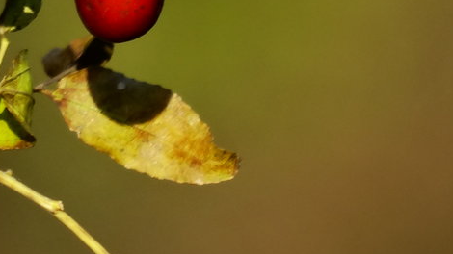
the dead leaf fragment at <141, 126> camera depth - 217 mm
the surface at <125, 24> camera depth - 217 mm
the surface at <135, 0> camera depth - 218 mm
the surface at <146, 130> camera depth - 217 mm
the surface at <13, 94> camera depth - 216 mm
